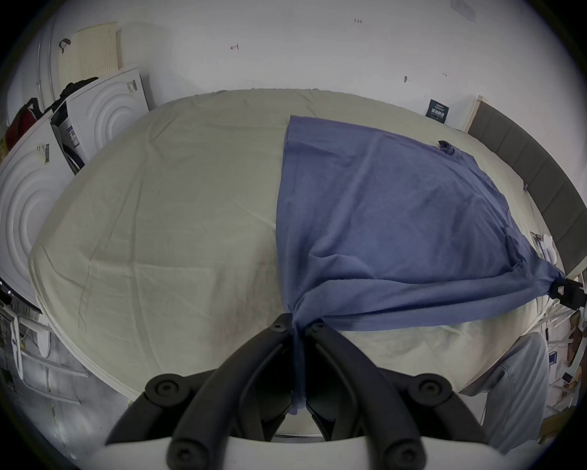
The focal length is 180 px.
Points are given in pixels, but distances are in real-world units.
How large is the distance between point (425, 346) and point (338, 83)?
1164 millimetres

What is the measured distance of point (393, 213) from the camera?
8.36 inches

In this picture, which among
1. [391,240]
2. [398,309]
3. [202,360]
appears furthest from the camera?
[391,240]

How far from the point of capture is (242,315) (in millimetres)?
144

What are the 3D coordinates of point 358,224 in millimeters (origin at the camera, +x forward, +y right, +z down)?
(199, 75, -12)

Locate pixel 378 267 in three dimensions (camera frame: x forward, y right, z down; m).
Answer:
(0.170, 0.086, 0.033)

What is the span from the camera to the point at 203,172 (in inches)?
9.99

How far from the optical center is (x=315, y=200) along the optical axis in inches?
8.52

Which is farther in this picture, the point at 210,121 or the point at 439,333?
the point at 210,121

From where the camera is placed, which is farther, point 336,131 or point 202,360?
point 336,131

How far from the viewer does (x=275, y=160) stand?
0.270m

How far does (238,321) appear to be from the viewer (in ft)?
0.461

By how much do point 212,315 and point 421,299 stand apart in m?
0.200

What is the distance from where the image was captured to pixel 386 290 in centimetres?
14.7

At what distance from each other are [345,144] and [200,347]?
0.367 m

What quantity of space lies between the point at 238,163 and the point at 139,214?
6.85 inches

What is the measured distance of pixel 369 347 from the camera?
0.134m

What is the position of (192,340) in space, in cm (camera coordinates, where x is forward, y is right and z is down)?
(12.6, -8.9, 9.2)

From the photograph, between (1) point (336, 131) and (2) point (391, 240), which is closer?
(2) point (391, 240)

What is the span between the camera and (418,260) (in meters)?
0.175

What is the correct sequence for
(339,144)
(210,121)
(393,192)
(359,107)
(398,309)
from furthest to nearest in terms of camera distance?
(359,107), (210,121), (339,144), (393,192), (398,309)

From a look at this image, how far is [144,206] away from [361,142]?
399 mm

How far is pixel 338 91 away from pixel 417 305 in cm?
111.1
